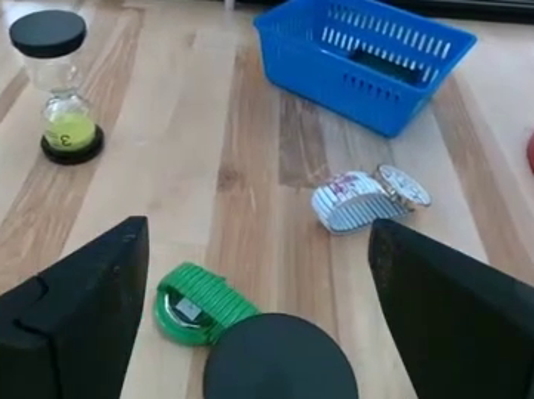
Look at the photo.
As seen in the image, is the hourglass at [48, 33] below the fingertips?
No
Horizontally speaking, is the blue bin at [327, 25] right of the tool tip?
Yes
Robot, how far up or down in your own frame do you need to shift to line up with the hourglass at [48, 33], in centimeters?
Up: 2.3 cm
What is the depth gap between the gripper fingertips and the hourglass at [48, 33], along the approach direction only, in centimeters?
20.7 cm
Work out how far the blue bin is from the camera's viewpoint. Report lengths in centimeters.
46.5 cm
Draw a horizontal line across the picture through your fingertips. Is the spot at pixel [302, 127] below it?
No
